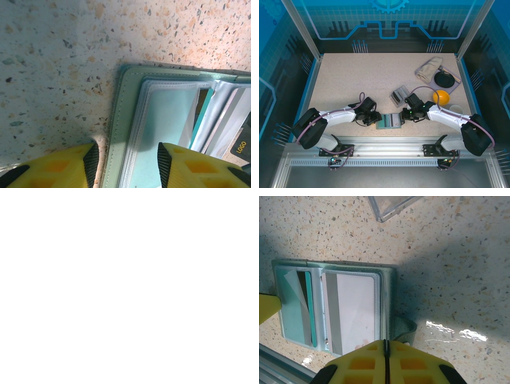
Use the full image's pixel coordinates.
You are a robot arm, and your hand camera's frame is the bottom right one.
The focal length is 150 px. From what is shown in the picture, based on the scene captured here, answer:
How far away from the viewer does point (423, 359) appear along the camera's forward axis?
2.64 inches

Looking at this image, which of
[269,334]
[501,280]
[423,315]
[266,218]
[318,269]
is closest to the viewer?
[501,280]

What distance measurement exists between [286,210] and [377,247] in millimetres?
117

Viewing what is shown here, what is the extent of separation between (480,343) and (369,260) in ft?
0.352

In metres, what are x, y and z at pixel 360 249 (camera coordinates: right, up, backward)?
(-0.022, 0.037, -0.135)

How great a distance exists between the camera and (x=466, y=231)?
100mm

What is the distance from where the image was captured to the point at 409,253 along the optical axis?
0.118 m

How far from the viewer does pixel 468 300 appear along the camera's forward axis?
0.108 meters

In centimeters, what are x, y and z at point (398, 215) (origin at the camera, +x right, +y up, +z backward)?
(1.0, 5.7, -11.6)

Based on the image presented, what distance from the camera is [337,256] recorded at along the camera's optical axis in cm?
14.7

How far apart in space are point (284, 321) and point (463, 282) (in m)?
0.200

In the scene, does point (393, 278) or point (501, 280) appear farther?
point (393, 278)

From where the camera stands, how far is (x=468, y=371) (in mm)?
118

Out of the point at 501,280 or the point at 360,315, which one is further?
the point at 360,315

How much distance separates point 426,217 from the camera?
108 mm

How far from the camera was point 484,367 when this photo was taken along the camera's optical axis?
113 mm

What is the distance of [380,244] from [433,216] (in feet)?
0.147
